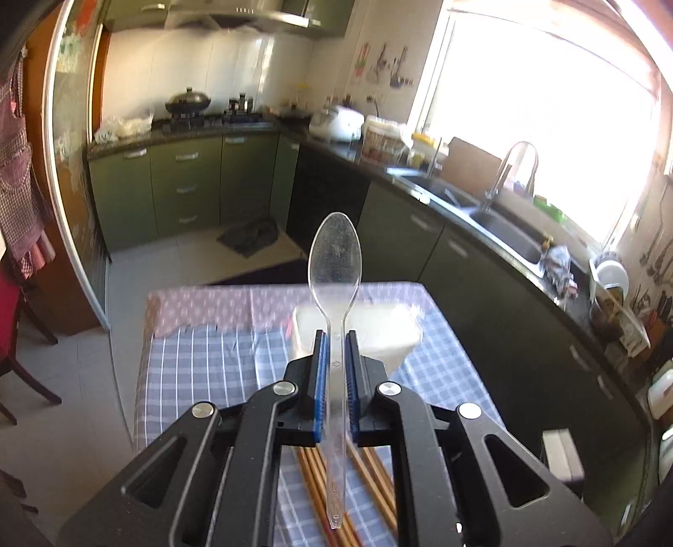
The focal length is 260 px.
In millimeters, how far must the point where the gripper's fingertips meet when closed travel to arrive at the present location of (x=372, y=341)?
151

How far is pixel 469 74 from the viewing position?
3.531 ft

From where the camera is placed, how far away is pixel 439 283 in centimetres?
95.7

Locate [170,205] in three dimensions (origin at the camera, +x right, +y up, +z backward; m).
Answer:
(-1.058, 0.457, -1.394)

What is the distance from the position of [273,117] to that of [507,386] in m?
2.24

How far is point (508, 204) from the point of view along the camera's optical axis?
1100 mm

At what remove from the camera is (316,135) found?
4.576 feet

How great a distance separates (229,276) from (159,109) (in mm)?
1390

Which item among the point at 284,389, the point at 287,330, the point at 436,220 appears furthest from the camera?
the point at 436,220

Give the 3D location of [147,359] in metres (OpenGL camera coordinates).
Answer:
(-0.305, -0.137, -0.325)

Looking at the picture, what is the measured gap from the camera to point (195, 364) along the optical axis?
1.138 ft

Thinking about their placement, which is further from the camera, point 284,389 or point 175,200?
point 175,200

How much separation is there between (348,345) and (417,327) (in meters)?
0.21

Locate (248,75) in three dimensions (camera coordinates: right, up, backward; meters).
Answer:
(-0.683, 1.601, -1.528)

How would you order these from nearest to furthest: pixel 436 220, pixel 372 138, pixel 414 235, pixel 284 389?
pixel 284 389
pixel 436 220
pixel 414 235
pixel 372 138

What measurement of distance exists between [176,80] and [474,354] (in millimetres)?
2444

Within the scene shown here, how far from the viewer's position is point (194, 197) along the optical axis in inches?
58.50

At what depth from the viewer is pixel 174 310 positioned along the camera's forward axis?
1.346 ft

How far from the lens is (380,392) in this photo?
0.255ft

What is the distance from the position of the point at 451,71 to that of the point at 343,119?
0.84 metres

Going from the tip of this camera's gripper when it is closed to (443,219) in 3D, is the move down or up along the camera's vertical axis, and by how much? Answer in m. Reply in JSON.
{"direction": "up", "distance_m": 0.240}

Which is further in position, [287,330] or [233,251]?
[233,251]

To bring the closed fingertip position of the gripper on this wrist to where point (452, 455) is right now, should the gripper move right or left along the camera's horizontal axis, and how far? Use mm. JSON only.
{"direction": "right", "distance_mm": 37}

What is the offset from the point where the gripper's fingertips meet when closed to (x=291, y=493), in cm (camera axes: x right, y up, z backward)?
(-5.3, -24.1, -10.7)

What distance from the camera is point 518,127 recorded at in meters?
0.98

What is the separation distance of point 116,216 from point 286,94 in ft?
5.51

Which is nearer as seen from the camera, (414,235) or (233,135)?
(414,235)
